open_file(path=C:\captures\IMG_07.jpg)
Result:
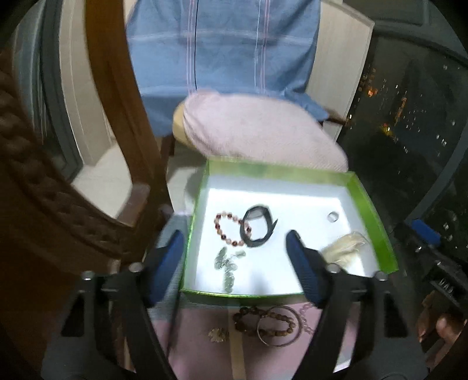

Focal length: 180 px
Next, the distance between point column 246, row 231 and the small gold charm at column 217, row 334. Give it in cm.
15.8 centimeters

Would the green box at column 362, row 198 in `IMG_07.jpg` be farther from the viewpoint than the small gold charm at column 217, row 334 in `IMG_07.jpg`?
yes

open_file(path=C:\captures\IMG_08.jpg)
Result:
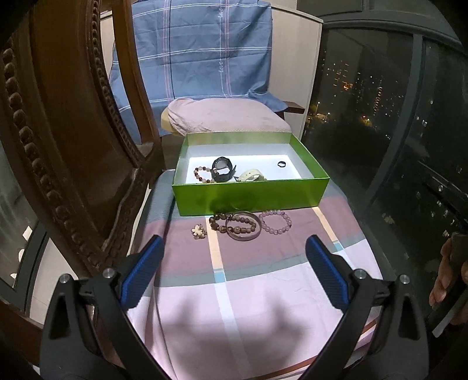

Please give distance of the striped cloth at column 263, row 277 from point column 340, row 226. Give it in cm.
18.7 centimeters

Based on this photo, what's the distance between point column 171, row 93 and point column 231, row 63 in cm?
38.5 centimeters

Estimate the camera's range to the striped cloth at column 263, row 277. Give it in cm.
22.9 centimeters

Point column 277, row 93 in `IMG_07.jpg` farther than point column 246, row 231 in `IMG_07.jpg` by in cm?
51.3 centimeters

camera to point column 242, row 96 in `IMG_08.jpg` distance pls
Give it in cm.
95.8 centimeters

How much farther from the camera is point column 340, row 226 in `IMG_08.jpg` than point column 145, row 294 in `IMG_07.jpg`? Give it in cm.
23.9 centimeters

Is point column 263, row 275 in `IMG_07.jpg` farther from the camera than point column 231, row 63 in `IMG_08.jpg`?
no

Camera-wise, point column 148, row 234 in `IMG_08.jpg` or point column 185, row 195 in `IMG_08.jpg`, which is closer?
point column 148, row 234 in `IMG_08.jpg`

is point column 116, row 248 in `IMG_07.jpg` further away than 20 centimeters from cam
no

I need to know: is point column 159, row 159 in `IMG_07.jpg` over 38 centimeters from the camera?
no

